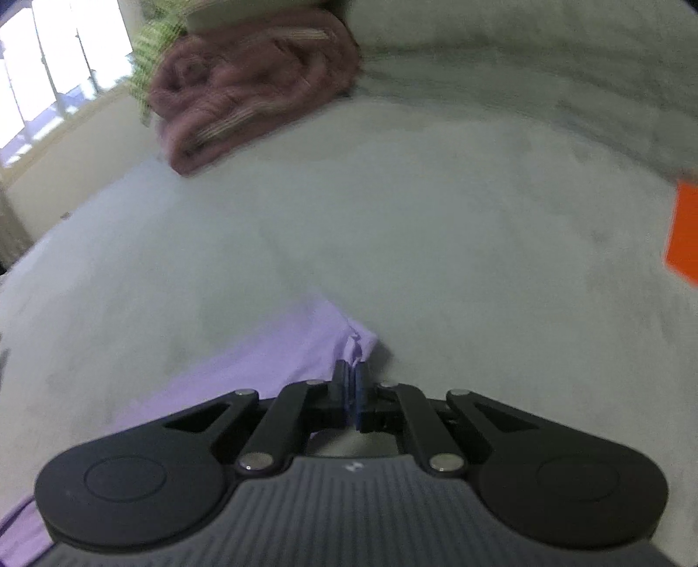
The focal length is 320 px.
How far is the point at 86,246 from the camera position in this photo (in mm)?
513

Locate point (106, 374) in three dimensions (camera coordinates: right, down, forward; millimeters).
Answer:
(-224, 77, 224)

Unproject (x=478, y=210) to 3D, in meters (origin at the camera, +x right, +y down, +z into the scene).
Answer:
(0.107, -0.067, 0.254)

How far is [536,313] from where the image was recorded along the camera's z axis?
17.3 cm

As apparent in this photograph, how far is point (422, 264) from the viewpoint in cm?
22.8

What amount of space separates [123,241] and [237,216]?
0.260 m

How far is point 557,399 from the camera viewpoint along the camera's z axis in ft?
0.439

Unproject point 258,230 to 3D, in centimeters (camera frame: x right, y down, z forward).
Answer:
(-9.8, -6.1, 32.5)

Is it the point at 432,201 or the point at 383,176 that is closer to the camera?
the point at 432,201

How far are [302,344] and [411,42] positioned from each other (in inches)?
24.18

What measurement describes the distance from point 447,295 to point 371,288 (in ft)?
0.172

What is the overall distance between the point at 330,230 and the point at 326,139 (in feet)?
0.896

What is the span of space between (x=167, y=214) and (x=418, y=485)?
21.11 inches

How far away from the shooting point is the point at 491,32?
1.123 feet

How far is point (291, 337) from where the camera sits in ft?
0.628

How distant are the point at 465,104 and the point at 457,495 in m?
0.529

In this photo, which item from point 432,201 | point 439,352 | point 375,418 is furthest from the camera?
point 432,201

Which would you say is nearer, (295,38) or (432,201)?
(432,201)

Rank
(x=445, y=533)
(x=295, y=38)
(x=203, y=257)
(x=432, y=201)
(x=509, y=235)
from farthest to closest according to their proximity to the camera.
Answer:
(x=295, y=38)
(x=203, y=257)
(x=432, y=201)
(x=509, y=235)
(x=445, y=533)

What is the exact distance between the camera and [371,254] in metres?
0.250

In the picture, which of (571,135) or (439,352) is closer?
(439,352)

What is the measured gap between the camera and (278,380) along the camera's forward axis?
169mm

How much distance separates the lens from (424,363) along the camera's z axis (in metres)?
0.172
